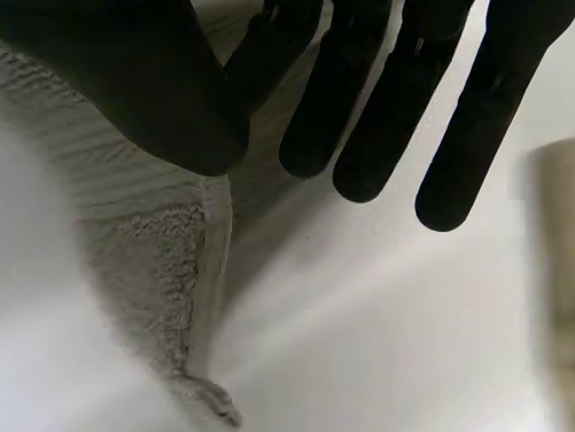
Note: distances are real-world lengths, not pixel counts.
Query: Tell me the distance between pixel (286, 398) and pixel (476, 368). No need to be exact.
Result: 12 cm
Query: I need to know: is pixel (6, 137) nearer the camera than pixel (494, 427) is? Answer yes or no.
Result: yes
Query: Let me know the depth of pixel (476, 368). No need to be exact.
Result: 26 cm
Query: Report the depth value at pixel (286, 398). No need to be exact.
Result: 22 cm
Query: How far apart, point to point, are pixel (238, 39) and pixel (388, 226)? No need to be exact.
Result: 12 cm
